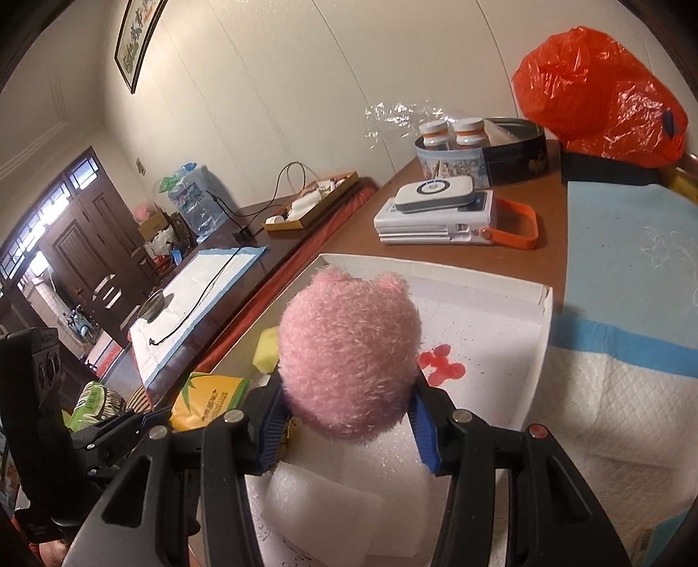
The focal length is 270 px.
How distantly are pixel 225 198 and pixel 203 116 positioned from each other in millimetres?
562

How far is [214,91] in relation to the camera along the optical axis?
812 millimetres

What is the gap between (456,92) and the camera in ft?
1.50

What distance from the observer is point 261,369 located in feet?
0.80

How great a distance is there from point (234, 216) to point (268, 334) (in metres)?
1.18

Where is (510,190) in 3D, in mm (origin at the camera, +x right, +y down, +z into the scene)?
(244, -156, 326)

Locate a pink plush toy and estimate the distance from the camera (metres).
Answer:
[349,353], 0.089 metres

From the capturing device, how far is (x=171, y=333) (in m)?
0.60

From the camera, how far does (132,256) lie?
2731 millimetres

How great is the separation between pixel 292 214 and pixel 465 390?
70.5 centimetres

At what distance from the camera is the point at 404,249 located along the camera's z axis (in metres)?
0.32

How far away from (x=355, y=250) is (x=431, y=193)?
0.429 ft

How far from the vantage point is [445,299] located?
0.23 m

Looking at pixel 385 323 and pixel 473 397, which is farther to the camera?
pixel 473 397

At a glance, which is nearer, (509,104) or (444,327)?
(444,327)

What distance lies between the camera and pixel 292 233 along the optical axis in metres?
0.71

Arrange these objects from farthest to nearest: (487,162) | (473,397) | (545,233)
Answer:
1. (487,162)
2. (545,233)
3. (473,397)

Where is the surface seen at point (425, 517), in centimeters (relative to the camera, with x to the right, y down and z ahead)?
(4.8, 13.6, 11.7)

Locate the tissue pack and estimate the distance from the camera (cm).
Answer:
(209, 399), 14.9 cm
